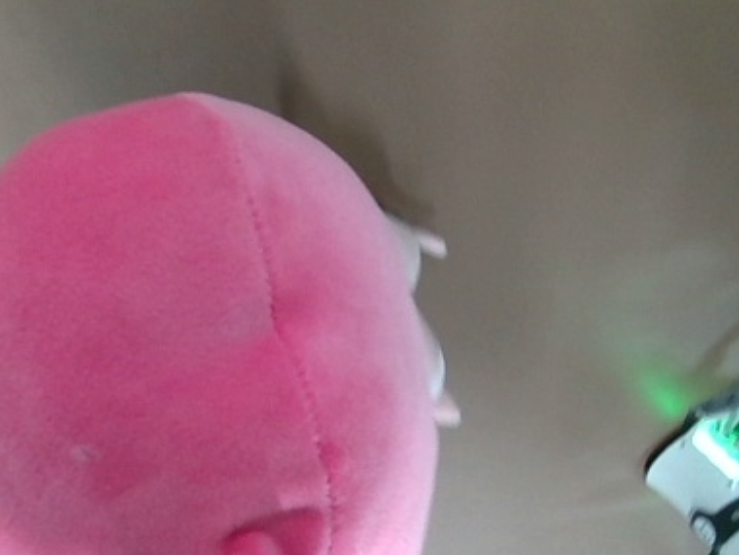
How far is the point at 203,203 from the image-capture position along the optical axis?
20.1cm

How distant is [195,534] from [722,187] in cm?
73.7

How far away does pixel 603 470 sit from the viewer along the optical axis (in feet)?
3.514

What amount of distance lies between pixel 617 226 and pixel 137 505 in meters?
0.655

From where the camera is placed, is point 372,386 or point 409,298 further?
point 409,298

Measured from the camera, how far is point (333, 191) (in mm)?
227

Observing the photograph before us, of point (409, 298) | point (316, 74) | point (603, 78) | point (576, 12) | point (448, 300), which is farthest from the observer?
point (448, 300)

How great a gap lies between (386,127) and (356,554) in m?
0.429

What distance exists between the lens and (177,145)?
0.216 metres

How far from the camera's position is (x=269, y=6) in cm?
47.4

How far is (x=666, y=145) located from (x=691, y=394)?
0.457 m

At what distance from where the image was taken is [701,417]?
106.3 cm

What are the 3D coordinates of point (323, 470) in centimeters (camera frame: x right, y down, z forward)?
(-1.0, 4.4, 16.7)

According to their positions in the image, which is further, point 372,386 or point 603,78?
point 603,78

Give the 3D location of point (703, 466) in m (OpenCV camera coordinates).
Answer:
(0.453, 0.259, 1.048)

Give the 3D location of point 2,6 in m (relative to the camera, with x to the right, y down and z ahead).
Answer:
(-0.201, -0.148, 0.409)

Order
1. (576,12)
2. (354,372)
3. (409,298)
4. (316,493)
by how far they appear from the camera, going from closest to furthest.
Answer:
(316,493)
(354,372)
(409,298)
(576,12)

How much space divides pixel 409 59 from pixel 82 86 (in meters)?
0.220

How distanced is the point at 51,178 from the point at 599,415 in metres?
0.873

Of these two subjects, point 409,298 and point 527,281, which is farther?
point 527,281

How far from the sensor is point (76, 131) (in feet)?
0.719

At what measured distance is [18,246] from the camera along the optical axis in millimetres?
188

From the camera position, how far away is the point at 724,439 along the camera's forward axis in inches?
41.53
